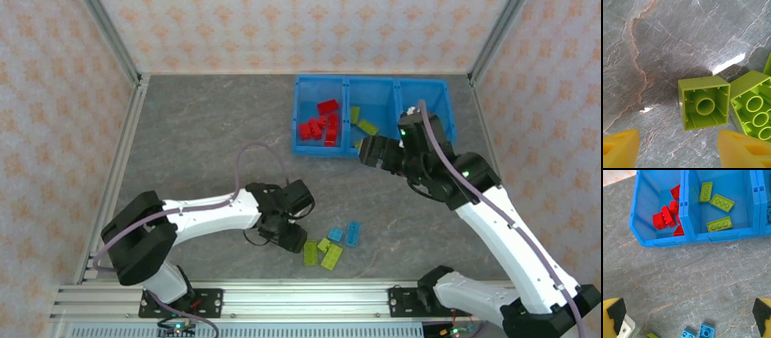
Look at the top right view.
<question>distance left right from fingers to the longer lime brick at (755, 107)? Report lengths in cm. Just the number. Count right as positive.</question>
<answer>5.7</answer>
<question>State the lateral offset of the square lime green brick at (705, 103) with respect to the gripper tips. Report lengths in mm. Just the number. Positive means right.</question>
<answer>19</answer>
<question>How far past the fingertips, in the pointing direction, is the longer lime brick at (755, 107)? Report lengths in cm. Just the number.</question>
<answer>1.5</answer>
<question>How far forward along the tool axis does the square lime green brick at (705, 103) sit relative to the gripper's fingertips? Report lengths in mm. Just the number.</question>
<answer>15</answer>
